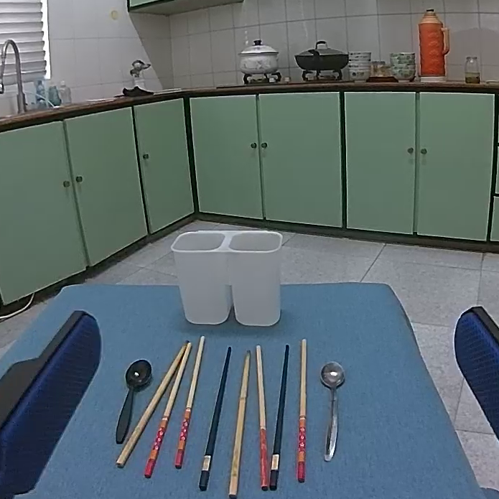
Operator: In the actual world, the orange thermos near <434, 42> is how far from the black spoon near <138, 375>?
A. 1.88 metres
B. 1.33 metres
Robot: A
